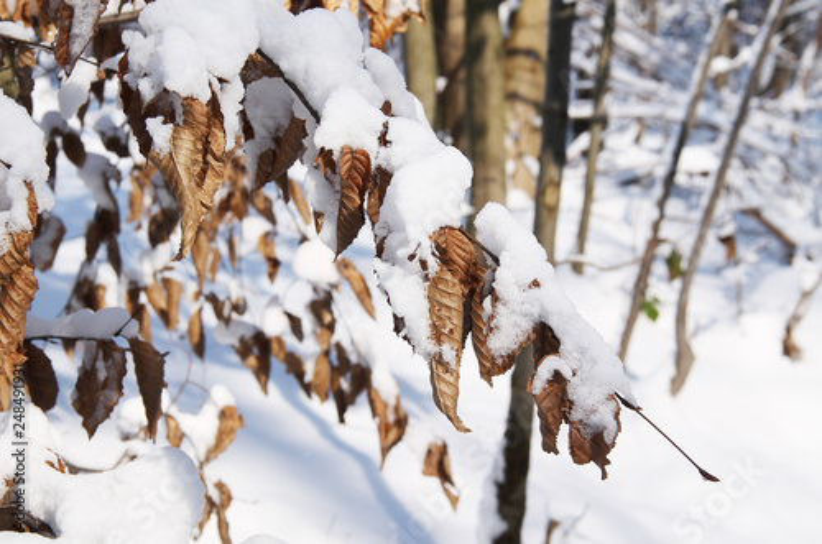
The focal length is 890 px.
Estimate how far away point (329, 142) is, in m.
0.446
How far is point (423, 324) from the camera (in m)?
0.428
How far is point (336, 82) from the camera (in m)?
0.472
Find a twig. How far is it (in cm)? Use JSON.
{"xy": [681, 451], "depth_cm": 43.0}
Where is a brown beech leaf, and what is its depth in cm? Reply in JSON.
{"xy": [194, 163], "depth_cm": 42.8}
